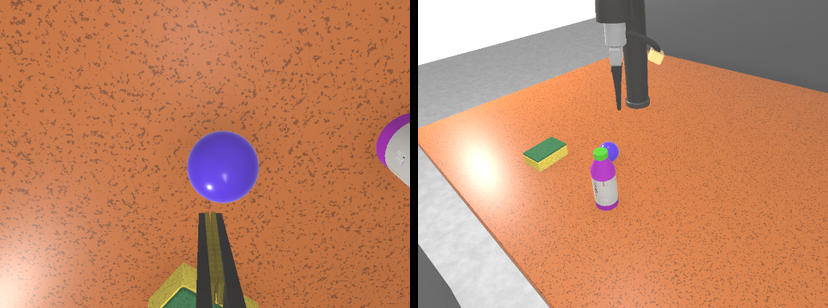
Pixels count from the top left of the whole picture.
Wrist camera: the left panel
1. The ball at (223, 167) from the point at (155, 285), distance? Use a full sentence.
Measured point to point, the ball at (223, 167) and the point at (155, 285) are 18.8 centimeters apart.
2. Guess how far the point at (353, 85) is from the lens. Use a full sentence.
The camera is separated from the point at (353, 85) by 27.3 centimeters.
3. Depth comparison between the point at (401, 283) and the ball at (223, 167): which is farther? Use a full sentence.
Ranking the point at (401, 283) and the ball at (223, 167) by depth, the farther comes out as the point at (401, 283).
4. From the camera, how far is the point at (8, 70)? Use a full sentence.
The camera is separated from the point at (8, 70) by 25.6 centimeters.
